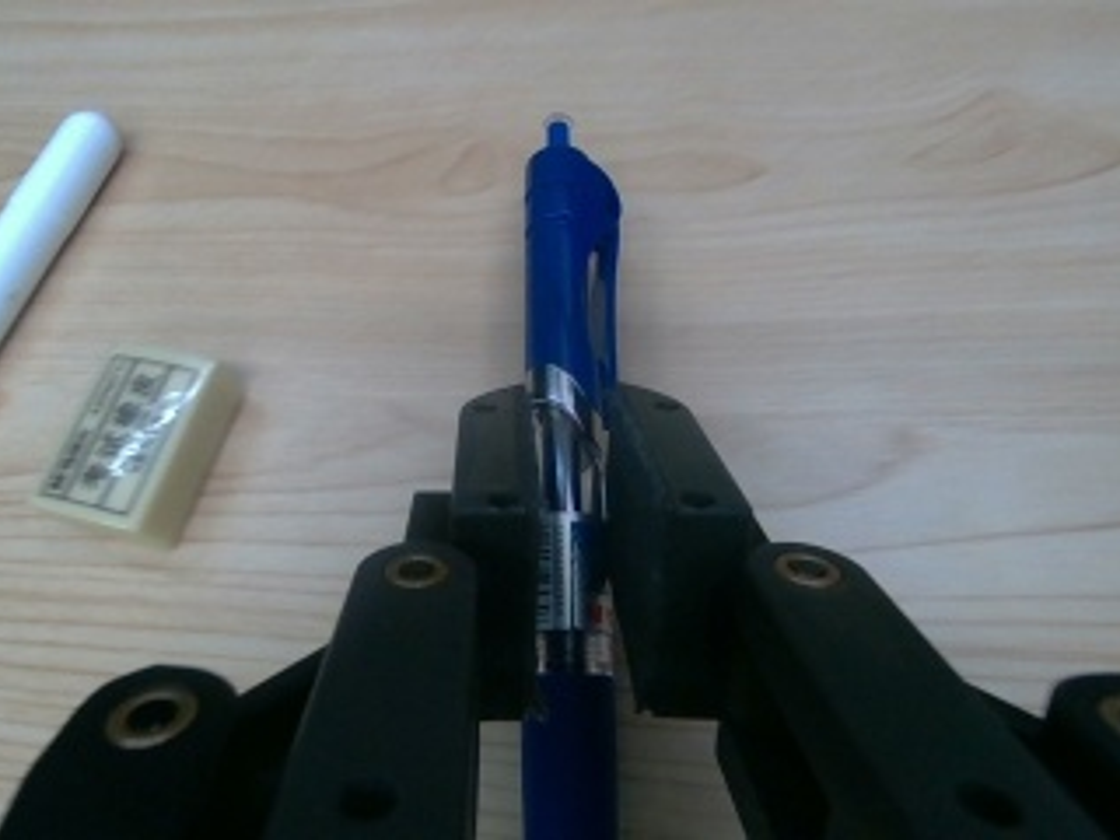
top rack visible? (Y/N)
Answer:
N
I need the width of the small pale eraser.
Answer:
roughly 23mm
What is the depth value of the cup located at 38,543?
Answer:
not in the image
